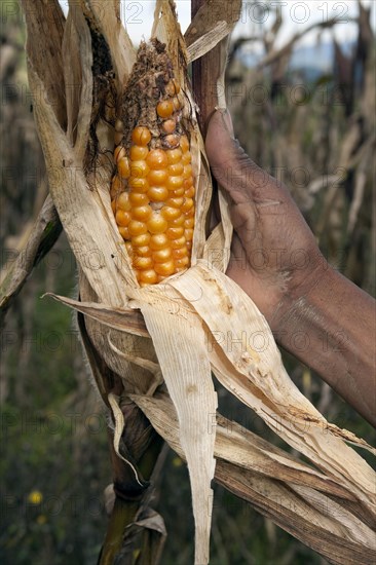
(1) Camera-to-point (x=295, y=335) range? Answer in a sentence.
Solution: It's roughly 63.8 cm from the lens.
(2) More than 72 cm between the camera and the corn cob at (x=154, y=170)?
Solution: nope
(3) Point (x=254, y=287): less than 40 cm from camera?
Solution: nope
(4) Quick one: depth of point (x=134, y=339)? Answer in a sentence.
Solution: I'd say 57.3 cm.
(5) Give me the range from the camera to point (x=325, y=308). Tell me briefly.
Solution: Approximately 63.6 cm.
(6) I'd like to know the distance between point (x=325, y=308) and the corn cob at (x=154, y=170). Tell me briefly.
Solution: About 16.7 cm.
